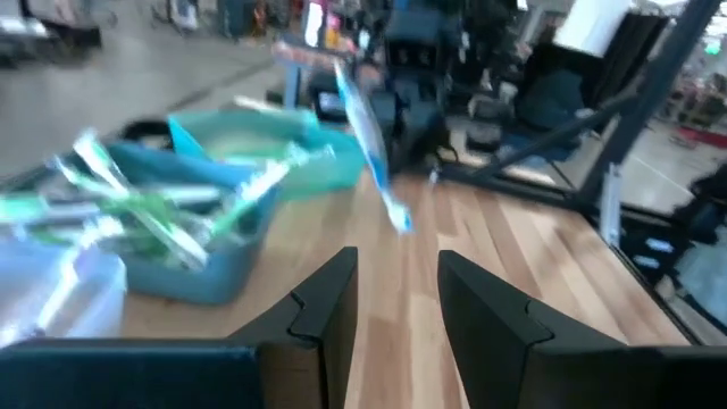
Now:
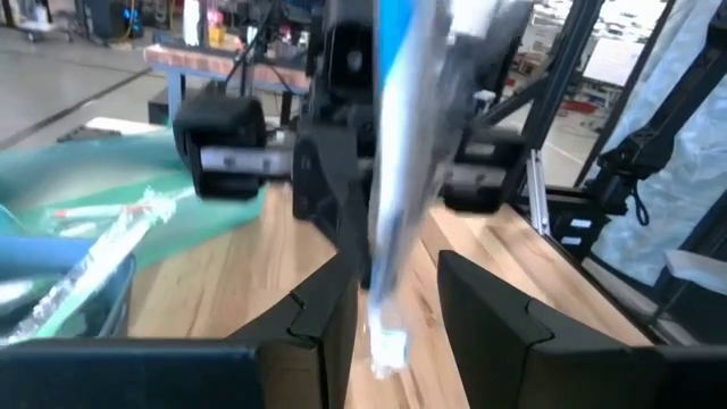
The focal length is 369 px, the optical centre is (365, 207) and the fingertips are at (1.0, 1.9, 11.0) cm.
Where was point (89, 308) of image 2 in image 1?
[244, 218]
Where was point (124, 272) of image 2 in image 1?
[271, 195]
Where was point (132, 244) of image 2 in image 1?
[277, 178]
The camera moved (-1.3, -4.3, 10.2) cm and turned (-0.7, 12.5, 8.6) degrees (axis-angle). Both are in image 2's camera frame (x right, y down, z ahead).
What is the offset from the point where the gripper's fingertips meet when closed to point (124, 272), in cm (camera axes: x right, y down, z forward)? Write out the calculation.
In image 1: (271, 195)
Lens distortion: small
Corrected for the turn = (271, 195) rotated by (0.7, -12.5, -8.6) degrees = (178, 211)
Disparity in y = 211 - 272 = -61 px
Pixels from centre = 211 - 207 = 4 px
Depth = (focal length * move down - pixels from centre * move ahead) / disparity = (369 * (-4.3) - 4 * 10.2) / (-61) = (-1586.7 - 40.8) / (-61) = -1627.5 / (-61) = 26.7 cm
Right of the camera ≈ -17.7 cm
Down from the camera ≈ 4.7 cm
Offset = (right, down, depth) - fingertips = (-17.7, 4.7, 26.7) - (1.0, 1.9, 11.0) = (-18.7, 2.8, 15.7) cm
Between the fingers? no
